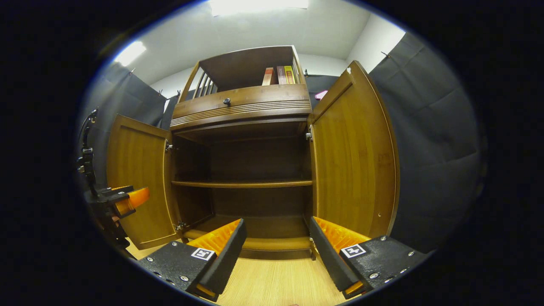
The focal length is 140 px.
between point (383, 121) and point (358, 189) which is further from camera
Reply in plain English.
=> Measured from the camera, the farther of point (383, 121) and point (358, 189) is point (358, 189).
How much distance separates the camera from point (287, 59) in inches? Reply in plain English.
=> In camera coordinates, point (287, 59) has a depth of 24.5 inches.
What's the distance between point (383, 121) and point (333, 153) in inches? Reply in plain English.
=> The 3D distance between point (383, 121) and point (333, 153) comes to 6.1 inches.
